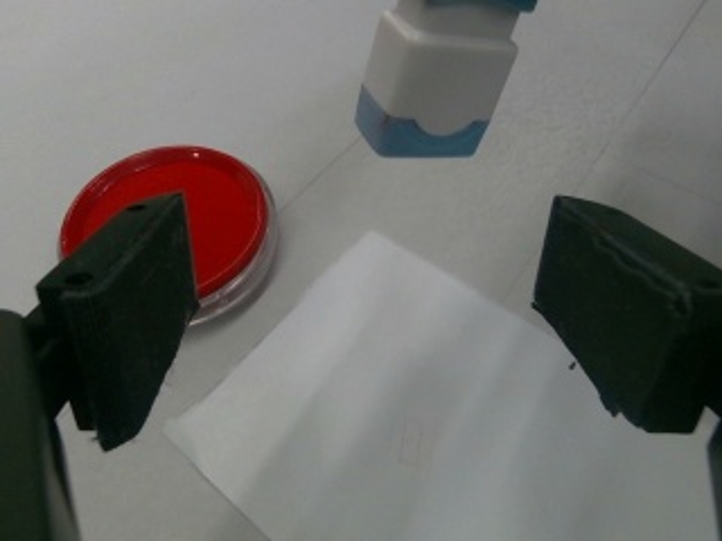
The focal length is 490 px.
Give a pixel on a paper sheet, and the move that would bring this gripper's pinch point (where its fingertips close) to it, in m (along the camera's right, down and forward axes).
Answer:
[420, 415], offset (0.020, 0.051, 0.048)

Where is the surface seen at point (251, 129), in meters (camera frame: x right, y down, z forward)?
(-0.052, -0.066, 0.228)

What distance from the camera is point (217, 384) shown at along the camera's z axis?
15.9cm

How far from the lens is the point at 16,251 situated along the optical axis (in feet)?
0.606

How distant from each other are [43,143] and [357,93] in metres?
0.151

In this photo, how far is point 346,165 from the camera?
0.217 m

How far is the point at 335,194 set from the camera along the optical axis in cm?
20.7

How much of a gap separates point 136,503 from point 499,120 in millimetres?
215

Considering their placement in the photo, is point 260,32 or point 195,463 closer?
point 195,463

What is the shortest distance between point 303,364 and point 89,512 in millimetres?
76

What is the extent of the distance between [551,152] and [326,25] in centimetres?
14.7

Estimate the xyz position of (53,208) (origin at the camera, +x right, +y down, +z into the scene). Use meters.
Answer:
(-0.129, -0.026, 0.197)

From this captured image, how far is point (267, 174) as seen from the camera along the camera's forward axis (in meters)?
0.212

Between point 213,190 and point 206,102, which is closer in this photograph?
point 213,190

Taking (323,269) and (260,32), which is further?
(260,32)

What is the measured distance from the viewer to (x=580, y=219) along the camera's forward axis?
0.080 metres

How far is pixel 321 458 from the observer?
0.484 ft

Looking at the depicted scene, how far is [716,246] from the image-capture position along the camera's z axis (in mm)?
199
